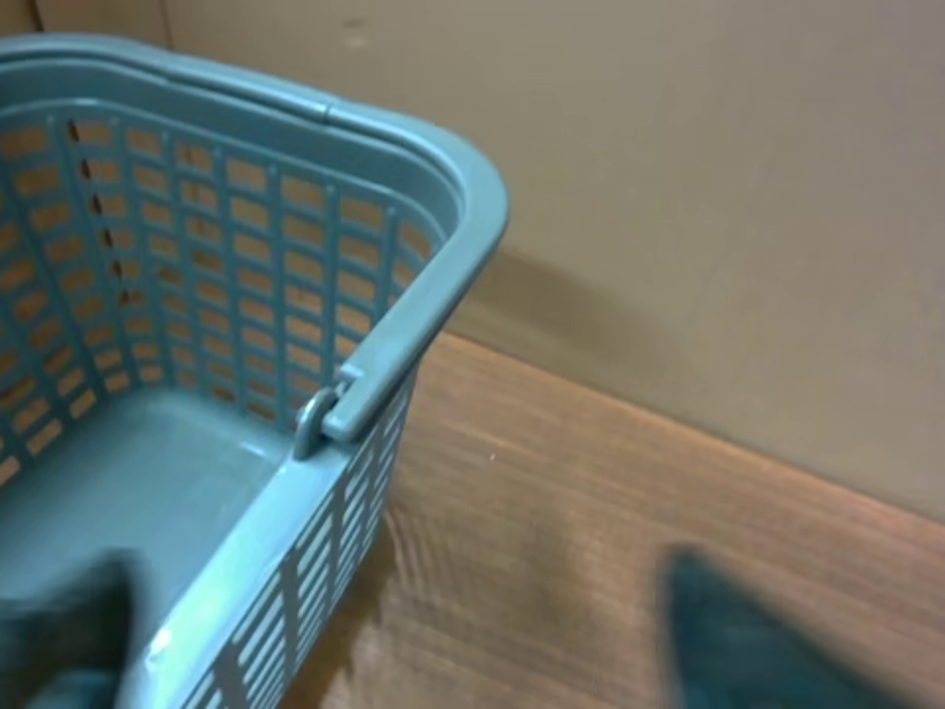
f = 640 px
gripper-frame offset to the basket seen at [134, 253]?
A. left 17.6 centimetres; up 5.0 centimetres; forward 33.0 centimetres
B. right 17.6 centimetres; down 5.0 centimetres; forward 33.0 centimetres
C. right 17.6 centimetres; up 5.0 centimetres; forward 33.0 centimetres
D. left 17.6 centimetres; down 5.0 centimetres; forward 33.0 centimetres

D

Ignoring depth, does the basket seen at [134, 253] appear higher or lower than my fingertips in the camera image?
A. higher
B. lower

A

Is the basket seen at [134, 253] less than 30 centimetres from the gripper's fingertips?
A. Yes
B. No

B

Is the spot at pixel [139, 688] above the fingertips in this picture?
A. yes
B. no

B

